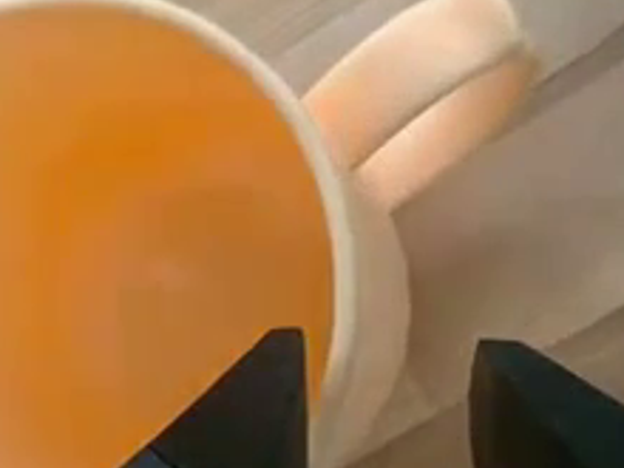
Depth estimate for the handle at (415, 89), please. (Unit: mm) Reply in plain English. The distance between the lens and the handle at (415, 89) is 131 millimeters.
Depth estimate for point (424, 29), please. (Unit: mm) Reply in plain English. The distance between the lens and point (424, 29) is 131 millimeters.
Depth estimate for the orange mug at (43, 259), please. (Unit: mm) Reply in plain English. The distance between the lens and the orange mug at (43, 259) is 174 millimeters.
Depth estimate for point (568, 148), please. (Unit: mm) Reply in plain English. The distance between the lens and point (568, 148) is 206 millimeters.
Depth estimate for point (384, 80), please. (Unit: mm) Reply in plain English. The distance between the lens and point (384, 80) is 132 millimeters.
